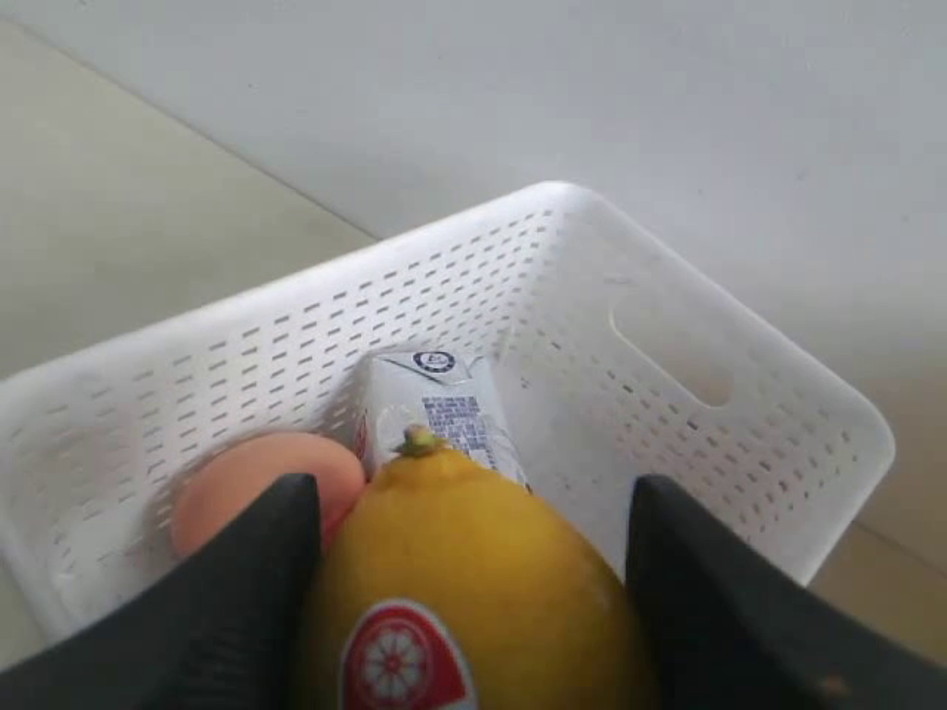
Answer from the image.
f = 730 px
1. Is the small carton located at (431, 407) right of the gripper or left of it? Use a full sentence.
The small carton located at (431, 407) lies to the gripper's left.
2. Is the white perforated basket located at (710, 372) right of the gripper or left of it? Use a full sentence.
The white perforated basket located at (710, 372) lies to the gripper's right.
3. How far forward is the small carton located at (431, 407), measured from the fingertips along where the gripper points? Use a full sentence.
Moving straight along its axis, the tool tip reaches the level of the small carton located at (431, 407) after 11 cm.
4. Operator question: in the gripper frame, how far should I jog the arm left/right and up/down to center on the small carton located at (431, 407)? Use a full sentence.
The in-plane displacement from the gripper axis to the small carton located at (431, 407) amounts to 1 cm left and 3 cm down.
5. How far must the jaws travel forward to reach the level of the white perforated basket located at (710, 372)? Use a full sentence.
Projected onto the approach axis, the distance from the fingertips to the white perforated basket located at (710, 372) comes to 14 cm.
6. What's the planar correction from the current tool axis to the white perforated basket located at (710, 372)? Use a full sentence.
To line the gripper up with the white perforated basket located at (710, 372) in its own frame, it should move 9 cm right and 3 cm down.
